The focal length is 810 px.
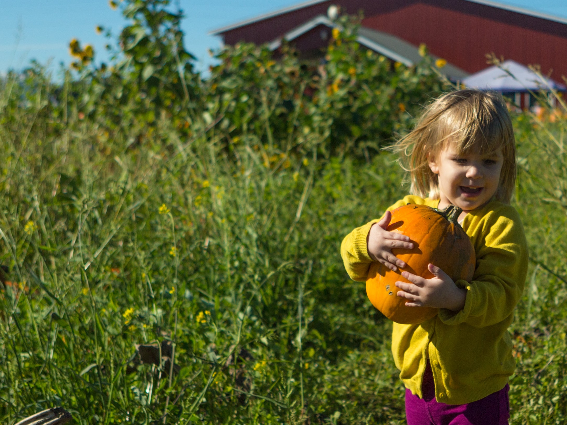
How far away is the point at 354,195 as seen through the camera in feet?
20.3

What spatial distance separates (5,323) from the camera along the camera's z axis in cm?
319

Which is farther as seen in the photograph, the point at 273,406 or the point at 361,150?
the point at 361,150

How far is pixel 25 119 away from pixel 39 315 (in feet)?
9.78

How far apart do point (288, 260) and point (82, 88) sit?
186 inches

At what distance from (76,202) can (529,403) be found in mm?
2147

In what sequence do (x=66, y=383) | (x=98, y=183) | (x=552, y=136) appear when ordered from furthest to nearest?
(x=98, y=183) > (x=552, y=136) > (x=66, y=383)

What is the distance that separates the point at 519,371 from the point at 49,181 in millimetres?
2886

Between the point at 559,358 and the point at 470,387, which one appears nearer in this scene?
the point at 470,387

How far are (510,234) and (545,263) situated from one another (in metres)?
2.52

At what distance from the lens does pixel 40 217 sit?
3424mm

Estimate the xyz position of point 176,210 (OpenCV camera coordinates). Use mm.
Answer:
(-579, -6, 4761)

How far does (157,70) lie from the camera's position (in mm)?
8147

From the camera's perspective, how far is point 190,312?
12.5 ft

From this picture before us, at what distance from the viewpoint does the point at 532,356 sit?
11.5 feet

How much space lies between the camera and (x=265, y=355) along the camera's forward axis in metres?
3.59

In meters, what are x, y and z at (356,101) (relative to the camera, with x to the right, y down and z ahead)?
(0.78, -1.16, 8.49)

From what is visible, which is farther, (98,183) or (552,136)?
(98,183)

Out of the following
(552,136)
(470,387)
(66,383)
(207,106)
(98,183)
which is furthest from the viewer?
(207,106)

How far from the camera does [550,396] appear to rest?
321 centimetres

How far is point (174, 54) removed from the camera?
811cm

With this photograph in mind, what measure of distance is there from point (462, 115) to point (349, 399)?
6.21 ft

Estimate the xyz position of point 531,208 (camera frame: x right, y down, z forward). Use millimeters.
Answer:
(1816, -31, 5731)
